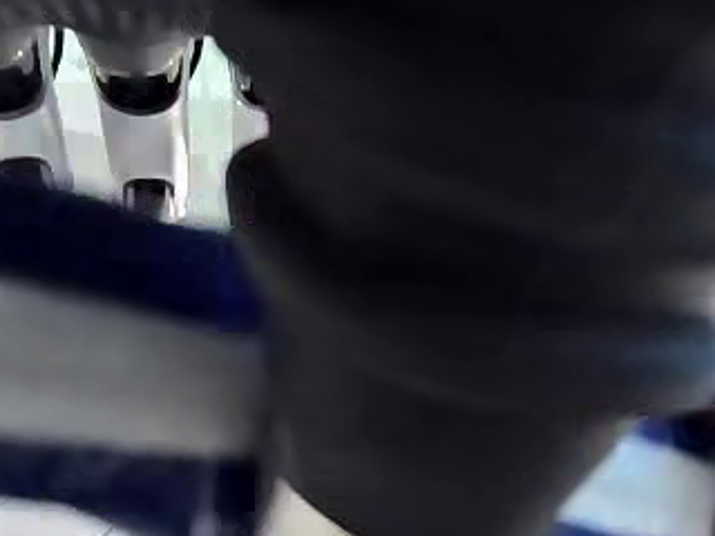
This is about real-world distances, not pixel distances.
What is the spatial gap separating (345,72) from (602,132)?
0.059 feet

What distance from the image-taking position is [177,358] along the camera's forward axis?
90 millimetres

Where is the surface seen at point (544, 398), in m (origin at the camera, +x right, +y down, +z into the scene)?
(0.015, 0.011, 0.057)

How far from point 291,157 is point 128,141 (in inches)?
4.11

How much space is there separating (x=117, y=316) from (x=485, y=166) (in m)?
0.056

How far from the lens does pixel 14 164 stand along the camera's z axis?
0.119m

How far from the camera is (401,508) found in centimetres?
6.6

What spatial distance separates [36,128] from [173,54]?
2.9 cm

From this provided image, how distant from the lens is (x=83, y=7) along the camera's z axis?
75 mm

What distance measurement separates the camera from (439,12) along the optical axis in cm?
4.6

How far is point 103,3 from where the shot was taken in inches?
2.85

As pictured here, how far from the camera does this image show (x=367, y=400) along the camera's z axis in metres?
0.063

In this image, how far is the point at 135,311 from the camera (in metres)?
0.089

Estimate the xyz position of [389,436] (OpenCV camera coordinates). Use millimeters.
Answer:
(3, 16, 63)

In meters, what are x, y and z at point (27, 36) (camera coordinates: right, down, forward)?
(-0.047, -0.033, 0.092)

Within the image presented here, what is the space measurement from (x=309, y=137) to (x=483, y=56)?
14 millimetres

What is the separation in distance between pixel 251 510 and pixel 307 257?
0.164ft

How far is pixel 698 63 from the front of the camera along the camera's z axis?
0.046 meters
